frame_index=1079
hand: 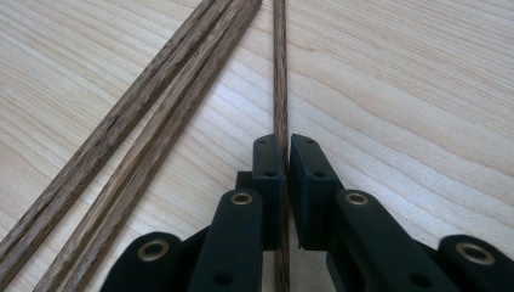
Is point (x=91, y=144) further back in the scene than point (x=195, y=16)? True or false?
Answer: False
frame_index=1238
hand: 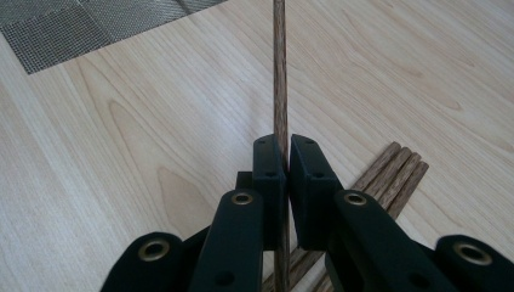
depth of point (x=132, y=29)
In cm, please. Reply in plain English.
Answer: From the lens, point (x=132, y=29) is about 20.3 cm away.
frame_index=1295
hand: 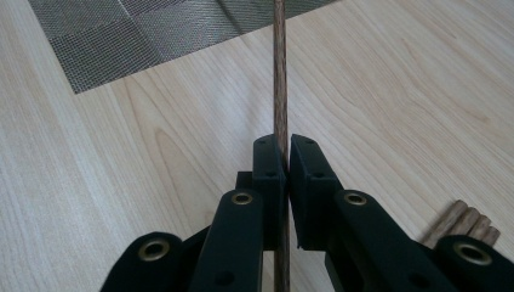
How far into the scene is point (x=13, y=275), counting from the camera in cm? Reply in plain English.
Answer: The z-distance from the camera to point (x=13, y=275) is 11.9 cm.
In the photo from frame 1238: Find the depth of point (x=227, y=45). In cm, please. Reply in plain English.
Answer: The distance between the lens and point (x=227, y=45) is 21.1 cm.
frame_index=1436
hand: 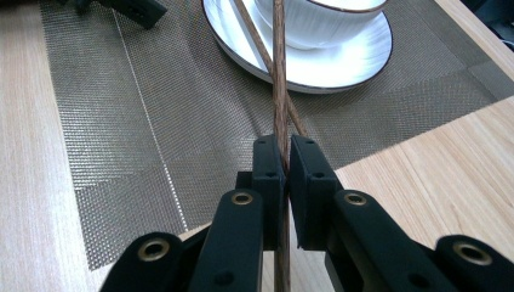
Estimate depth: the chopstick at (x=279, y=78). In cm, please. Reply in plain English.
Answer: In camera coordinates, the chopstick at (x=279, y=78) has a depth of 12.7 cm.
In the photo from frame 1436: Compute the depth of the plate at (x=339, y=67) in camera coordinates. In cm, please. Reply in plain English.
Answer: From where the picture was taken, the plate at (x=339, y=67) is about 24.9 cm away.
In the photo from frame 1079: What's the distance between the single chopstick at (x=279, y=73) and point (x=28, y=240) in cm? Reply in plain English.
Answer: In the real scene, the single chopstick at (x=279, y=73) and point (x=28, y=240) are separated by 12.8 cm, point to point.
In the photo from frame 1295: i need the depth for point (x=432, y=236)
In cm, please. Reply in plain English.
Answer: Seen from the camera, point (x=432, y=236) lies at a depth of 15.5 cm.
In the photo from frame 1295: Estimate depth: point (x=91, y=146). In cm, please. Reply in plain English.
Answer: The depth of point (x=91, y=146) is 15.0 cm.
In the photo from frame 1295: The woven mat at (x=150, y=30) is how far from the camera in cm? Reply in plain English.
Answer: The camera depth at the woven mat at (x=150, y=30) is 19.3 cm.
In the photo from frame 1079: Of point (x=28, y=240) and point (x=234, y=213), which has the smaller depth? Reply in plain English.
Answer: Of point (x=28, y=240) and point (x=234, y=213), the one in front from the camera's view is point (x=234, y=213).
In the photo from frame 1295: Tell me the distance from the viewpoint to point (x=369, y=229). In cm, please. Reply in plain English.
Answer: Measured from the camera, point (x=369, y=229) is 6.1 cm away.
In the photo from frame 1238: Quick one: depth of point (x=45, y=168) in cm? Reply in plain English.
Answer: Point (x=45, y=168) lies at roughly 14.6 cm from the camera.
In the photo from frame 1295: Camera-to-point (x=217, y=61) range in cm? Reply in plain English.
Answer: Point (x=217, y=61) has a depth from the camera of 19.1 cm.
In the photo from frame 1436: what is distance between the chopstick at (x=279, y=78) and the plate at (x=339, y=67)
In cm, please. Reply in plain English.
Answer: The distance separating the chopstick at (x=279, y=78) and the plate at (x=339, y=67) is roughly 14.6 cm.
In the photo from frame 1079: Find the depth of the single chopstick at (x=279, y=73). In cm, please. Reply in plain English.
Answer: From where the picture was taken, the single chopstick at (x=279, y=73) is about 13.2 cm away.
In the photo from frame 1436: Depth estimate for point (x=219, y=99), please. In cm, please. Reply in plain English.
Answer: The depth of point (x=219, y=99) is 21.6 cm.
